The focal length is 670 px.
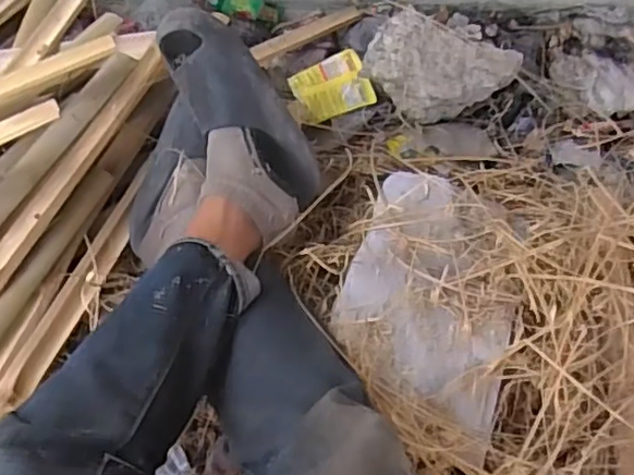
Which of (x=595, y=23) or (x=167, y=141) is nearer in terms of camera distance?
(x=167, y=141)

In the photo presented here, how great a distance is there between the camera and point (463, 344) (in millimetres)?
737

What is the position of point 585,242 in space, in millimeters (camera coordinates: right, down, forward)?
(320, 6, 805)

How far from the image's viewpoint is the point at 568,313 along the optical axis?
28.55 inches

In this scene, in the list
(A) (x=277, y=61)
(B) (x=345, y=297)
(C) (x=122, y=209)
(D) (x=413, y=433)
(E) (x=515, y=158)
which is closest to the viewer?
(D) (x=413, y=433)

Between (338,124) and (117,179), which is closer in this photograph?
(117,179)

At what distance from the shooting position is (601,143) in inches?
41.50

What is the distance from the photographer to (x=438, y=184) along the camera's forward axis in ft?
2.847

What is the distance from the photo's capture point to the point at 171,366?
60.9 cm

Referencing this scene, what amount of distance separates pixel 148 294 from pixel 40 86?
0.384 m

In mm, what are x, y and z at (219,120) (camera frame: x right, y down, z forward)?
(-115, -138, 795)

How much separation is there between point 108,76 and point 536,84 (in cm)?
67.0

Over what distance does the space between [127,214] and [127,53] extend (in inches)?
8.55

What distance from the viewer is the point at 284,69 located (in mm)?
1125

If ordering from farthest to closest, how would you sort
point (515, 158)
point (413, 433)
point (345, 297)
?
point (515, 158)
point (345, 297)
point (413, 433)

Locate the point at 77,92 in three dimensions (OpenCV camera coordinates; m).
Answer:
(-0.313, -0.190, 0.884)

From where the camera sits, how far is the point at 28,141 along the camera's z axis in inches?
32.91

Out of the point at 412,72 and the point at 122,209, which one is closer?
the point at 122,209

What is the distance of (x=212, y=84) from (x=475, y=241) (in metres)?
0.355

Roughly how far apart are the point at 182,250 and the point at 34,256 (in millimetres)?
215

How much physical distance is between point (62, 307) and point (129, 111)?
269 millimetres

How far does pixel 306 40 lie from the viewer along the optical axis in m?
1.144

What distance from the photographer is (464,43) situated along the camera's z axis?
3.525 ft
